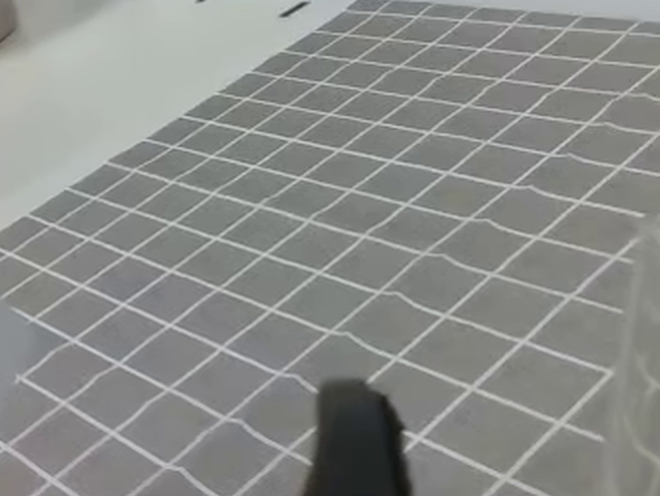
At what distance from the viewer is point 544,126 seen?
0.767 m

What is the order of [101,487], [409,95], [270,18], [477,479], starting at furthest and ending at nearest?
1. [270,18]
2. [409,95]
3. [101,487]
4. [477,479]

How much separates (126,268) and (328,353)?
18.6 cm

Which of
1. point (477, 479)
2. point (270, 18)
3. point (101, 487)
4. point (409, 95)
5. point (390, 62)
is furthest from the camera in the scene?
point (270, 18)

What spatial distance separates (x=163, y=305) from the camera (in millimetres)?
690

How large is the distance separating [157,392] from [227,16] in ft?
1.965

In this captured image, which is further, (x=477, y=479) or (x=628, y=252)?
(x=628, y=252)

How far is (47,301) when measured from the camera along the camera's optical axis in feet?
2.385

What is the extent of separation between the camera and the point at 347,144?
81.8cm

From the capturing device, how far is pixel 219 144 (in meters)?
0.870

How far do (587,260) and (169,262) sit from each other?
254mm

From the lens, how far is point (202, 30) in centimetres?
111.6

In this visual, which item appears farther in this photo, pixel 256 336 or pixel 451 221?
pixel 451 221

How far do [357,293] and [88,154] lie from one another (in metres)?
0.358

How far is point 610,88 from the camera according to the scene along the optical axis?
0.791m

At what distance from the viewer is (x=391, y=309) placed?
631 millimetres

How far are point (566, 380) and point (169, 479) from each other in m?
0.188

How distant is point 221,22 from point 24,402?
578 millimetres

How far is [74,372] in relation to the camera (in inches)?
25.51

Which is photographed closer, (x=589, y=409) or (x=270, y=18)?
(x=589, y=409)

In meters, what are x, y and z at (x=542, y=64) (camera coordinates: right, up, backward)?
(0.149, 0.129, -0.850)

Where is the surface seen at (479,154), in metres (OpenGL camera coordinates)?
(0.094, 0.060, -0.760)

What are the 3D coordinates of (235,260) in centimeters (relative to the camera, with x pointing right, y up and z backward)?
(-5.8, -0.8, -71.6)
